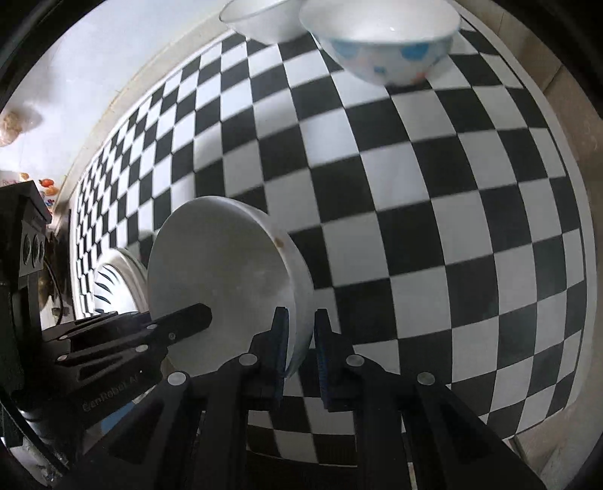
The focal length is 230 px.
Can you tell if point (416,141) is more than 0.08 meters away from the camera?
Yes.
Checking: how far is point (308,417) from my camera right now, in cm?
~17.5 centimeters.
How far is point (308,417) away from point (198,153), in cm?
~28.4 centimeters.
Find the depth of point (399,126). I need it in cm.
~14.8 centimeters.
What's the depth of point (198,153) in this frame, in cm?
~21.7 centimeters.
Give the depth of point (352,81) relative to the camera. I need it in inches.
~6.2 inches.
